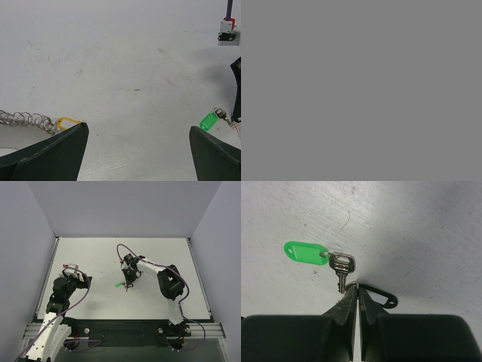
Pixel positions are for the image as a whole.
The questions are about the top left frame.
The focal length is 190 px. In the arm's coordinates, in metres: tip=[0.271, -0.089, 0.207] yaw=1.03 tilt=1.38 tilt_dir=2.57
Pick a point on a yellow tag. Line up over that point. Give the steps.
Yellow tag: at (66, 121)
Spot straight below the gripper: (123, 170)
Offset right in the picture ≈ -0.108 m
Offset up in the picture ≈ 0.080 m
Picture right, in the arm's axes = (cos(yaw), sin(yaw)) = (cos(1.03), sin(1.03)) = (0.515, 0.857)
Picture up, in the arm's axes = (-sin(yaw), cos(yaw)) = (-0.857, 0.515)
Move = offset right · picture right + offset up · picture up = -0.108 · (0.515, 0.857) + 0.080 · (-0.857, 0.515) = (-0.124, -0.051) m
Goal = tip + move = (0.271, -0.089) + (-0.124, -0.051) = (0.147, -0.140) m
Length of the move = √((-0.124)² + (-0.051)²) = 0.134 m
Lined up before moving (within 0.02 m)? 0.134 ≥ 0.02, so no
